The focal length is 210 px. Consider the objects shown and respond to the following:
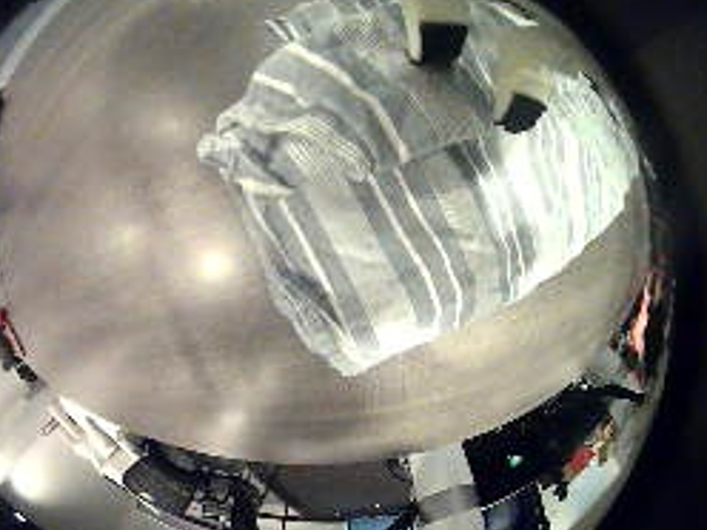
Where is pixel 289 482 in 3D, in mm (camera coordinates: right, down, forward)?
(-498, 2251, 1445)

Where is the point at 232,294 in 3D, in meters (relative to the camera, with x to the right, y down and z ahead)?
(-0.078, 0.019, 0.122)

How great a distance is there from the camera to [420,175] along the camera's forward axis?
0.345ft

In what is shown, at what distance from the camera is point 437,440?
19.3 centimetres

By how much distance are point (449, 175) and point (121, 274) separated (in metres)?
0.24

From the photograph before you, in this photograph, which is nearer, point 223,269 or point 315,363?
point 223,269

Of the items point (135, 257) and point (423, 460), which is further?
point (423, 460)

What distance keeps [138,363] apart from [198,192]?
7.57 inches

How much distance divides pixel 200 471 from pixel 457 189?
165.9 cm

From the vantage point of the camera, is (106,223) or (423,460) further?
(423,460)

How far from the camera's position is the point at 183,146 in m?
0.09

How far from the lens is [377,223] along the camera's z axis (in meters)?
0.10

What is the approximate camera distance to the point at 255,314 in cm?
12.8

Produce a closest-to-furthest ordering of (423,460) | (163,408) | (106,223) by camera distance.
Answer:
(106,223), (163,408), (423,460)

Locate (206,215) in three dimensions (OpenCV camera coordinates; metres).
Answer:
(-0.085, -0.033, 0.107)

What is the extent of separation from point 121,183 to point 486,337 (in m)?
0.30

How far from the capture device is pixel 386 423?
0.564 ft

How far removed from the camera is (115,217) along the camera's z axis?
0.09 meters

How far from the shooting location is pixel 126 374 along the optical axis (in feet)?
0.43

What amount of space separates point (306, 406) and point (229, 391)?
71 mm

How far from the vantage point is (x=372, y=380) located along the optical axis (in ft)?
0.50

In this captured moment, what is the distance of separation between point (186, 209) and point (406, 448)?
0.31 m

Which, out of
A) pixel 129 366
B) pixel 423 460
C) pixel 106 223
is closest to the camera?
pixel 106 223
